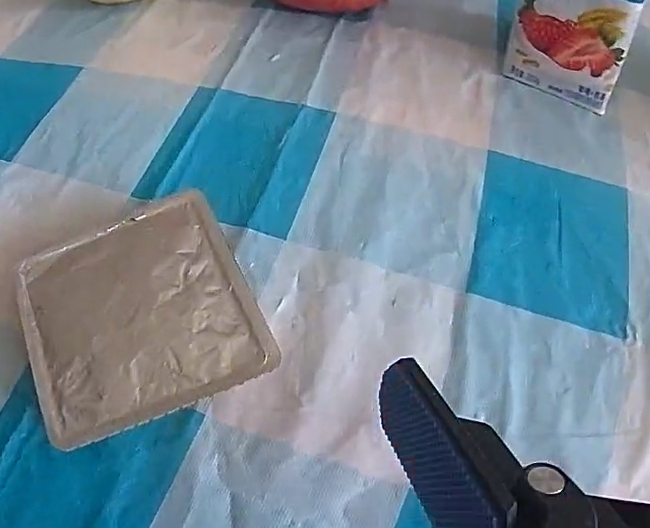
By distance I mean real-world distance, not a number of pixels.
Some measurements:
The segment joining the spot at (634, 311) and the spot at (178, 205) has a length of 14.8 cm.
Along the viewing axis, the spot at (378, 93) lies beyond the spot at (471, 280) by 3.8 cm.
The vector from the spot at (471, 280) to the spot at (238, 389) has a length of 7.4 cm.
